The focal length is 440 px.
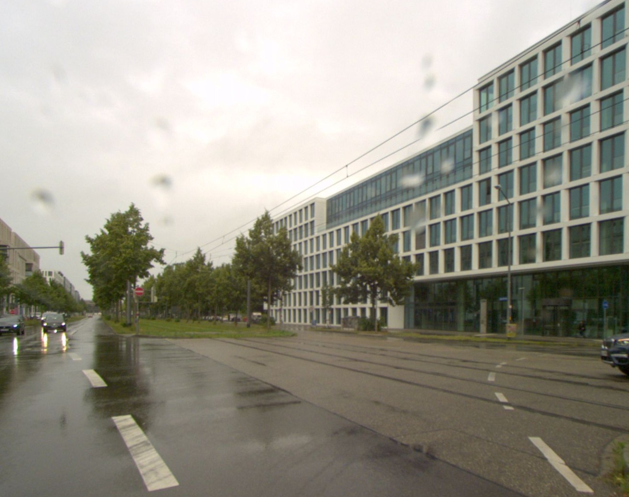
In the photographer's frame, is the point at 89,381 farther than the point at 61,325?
No

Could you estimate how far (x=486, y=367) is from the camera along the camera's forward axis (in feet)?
41.1

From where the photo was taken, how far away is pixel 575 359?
53.8ft

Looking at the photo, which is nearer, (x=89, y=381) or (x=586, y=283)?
(x=89, y=381)

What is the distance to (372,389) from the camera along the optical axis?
8721mm

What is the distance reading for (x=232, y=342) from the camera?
22037 millimetres

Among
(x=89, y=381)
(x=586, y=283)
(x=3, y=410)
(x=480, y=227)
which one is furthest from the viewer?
(x=586, y=283)

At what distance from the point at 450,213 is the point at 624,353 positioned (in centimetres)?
4511

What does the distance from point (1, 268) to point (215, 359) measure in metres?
34.4

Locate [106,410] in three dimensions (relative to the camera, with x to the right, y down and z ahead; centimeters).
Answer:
(-346, 270, 707)

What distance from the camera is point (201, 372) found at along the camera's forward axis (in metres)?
11.3

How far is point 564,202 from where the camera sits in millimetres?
39501

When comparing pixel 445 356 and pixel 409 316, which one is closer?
pixel 445 356

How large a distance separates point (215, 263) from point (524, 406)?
6223 centimetres

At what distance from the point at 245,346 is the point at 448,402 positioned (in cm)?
1345

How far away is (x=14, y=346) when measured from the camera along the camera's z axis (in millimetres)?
32311

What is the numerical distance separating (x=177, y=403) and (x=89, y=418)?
4.71ft

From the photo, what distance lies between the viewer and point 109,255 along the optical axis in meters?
33.7

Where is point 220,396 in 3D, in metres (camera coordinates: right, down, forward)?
(-1.80, 2.83, 8.07)

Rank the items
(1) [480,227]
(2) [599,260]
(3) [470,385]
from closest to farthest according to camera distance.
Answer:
(3) [470,385]
(2) [599,260]
(1) [480,227]

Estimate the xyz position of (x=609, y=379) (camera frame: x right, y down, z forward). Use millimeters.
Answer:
(7376, 3267, 10375)

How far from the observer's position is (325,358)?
14.3 metres

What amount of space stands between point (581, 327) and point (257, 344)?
31.5m
